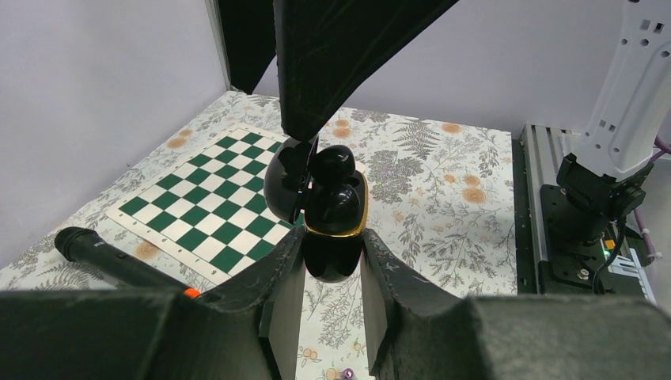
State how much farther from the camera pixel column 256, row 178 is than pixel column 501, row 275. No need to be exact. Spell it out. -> seventeen centimetres
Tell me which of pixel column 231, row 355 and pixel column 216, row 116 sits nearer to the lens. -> pixel column 231, row 355
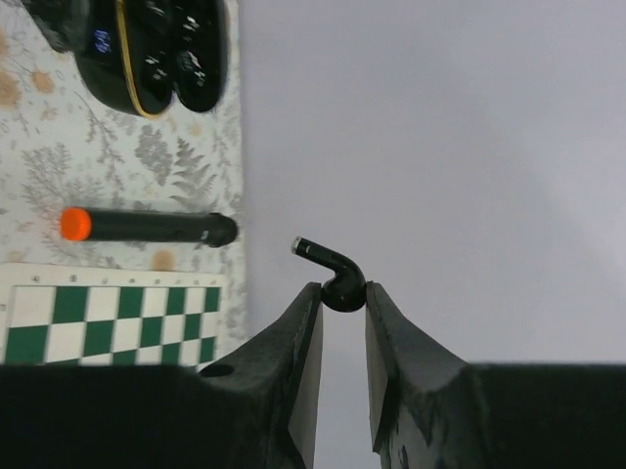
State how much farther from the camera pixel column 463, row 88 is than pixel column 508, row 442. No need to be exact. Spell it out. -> fifty-two centimetres
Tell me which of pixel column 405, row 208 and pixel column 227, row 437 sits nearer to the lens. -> pixel column 227, row 437
